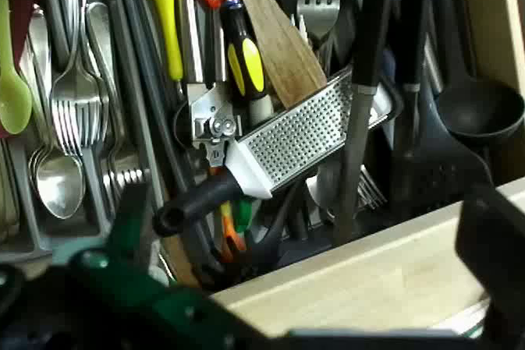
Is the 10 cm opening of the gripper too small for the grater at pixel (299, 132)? no
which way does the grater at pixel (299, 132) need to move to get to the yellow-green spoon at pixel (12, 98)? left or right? left
